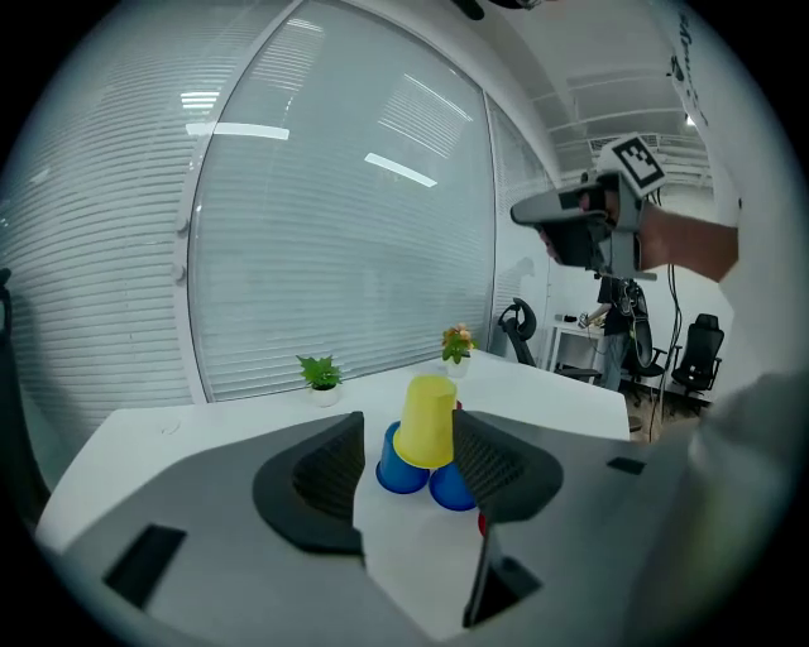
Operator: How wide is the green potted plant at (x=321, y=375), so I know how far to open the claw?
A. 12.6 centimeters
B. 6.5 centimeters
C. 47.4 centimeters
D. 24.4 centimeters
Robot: B
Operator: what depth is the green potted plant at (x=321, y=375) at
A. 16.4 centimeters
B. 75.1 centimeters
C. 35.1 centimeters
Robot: C
